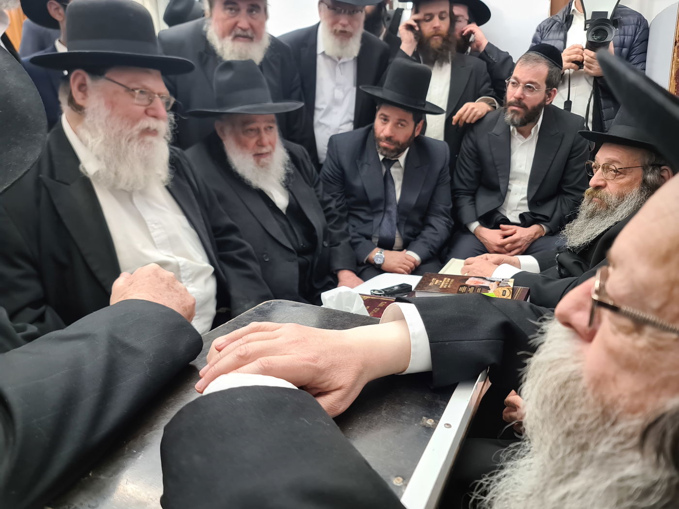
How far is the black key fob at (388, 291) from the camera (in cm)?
134.8
